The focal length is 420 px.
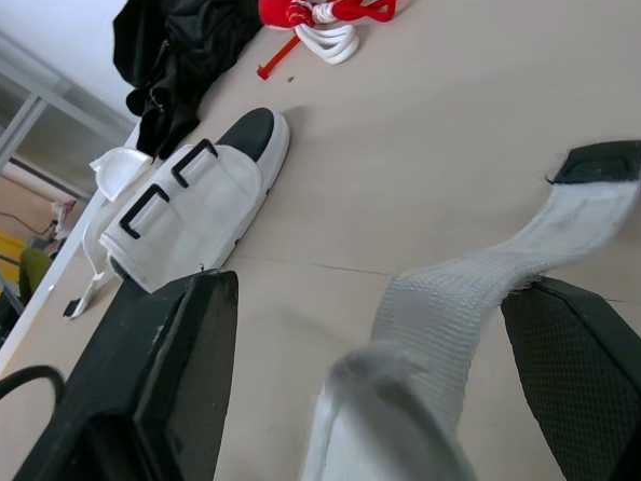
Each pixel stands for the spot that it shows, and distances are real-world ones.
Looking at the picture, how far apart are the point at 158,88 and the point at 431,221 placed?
1.371ft

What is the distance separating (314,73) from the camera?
348 millimetres

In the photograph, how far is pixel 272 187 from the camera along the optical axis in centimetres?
29.8

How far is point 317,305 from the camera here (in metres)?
0.210

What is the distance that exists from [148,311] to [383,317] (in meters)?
0.047

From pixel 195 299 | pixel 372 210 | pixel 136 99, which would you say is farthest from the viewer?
pixel 136 99

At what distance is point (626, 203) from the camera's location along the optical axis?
129 mm

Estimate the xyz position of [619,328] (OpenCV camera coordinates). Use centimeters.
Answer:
(4.8, 1.4, 6.7)

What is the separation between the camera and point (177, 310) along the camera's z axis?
0.230 feet

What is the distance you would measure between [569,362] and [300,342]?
14.7 centimetres

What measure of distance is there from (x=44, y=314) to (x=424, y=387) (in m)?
0.623

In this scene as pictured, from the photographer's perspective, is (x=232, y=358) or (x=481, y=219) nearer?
(x=232, y=358)

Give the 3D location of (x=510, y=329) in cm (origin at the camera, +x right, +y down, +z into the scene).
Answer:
(4.1, 1.9, 9.0)

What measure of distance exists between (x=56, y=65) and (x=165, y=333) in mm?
1167

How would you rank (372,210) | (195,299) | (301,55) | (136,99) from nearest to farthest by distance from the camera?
(195,299)
(372,210)
(301,55)
(136,99)

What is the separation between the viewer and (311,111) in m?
0.318

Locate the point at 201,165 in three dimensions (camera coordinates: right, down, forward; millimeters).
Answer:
(-75, -47, 265)

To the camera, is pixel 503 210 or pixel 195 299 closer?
pixel 195 299

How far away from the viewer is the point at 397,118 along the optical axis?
0.796 feet

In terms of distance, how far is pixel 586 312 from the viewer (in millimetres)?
70

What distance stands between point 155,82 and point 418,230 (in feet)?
1.478

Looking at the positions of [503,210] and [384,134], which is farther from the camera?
[384,134]

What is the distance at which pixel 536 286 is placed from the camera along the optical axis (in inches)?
3.22
